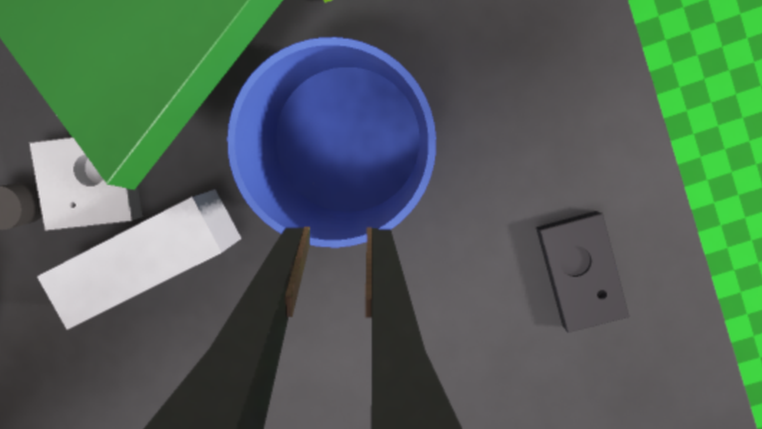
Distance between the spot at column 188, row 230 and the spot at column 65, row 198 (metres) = 0.097 m
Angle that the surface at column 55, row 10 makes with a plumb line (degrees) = 66 deg
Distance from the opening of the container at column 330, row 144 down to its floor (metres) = 0.079 m
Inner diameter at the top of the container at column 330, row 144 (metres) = 0.096 m
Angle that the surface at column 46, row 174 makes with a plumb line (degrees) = 90 deg
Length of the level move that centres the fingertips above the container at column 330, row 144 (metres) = 0.030 m
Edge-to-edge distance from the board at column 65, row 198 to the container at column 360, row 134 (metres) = 0.097 m
